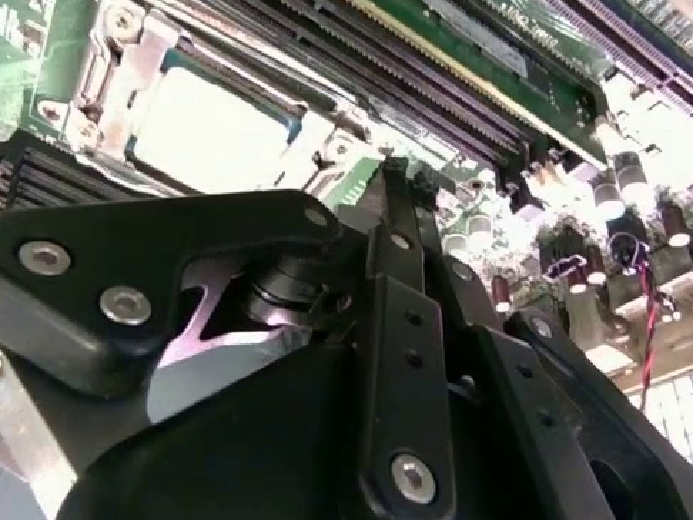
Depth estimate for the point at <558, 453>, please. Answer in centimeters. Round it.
8 cm
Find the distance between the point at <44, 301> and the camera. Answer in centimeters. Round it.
7 cm
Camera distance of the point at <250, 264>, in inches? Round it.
4 in
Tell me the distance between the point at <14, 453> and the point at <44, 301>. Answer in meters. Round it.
0.02 m
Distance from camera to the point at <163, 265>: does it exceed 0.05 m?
Yes
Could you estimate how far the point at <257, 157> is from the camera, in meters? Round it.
0.18 m
